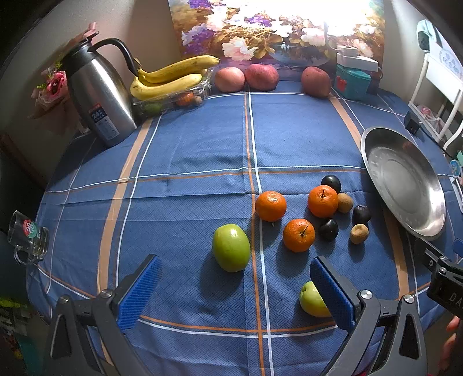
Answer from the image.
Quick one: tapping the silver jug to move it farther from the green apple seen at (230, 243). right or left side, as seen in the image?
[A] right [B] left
[A]
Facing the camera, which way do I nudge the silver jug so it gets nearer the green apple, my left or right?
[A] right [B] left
[B]
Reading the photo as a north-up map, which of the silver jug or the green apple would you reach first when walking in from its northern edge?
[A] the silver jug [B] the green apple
[A]
